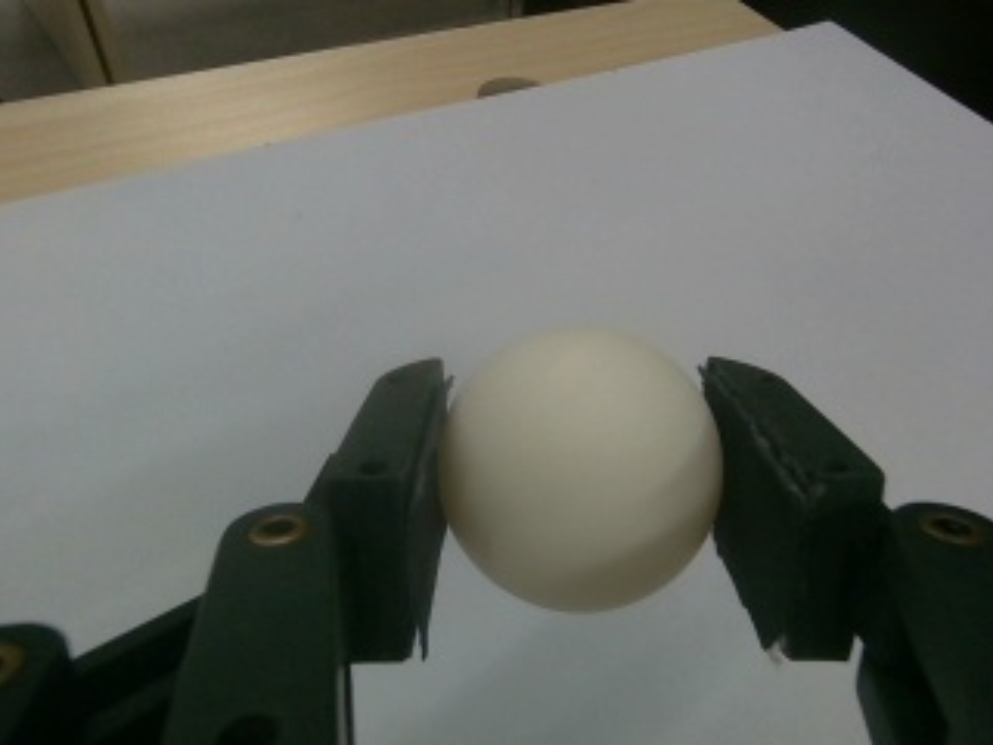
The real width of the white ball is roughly 3.6 cm.
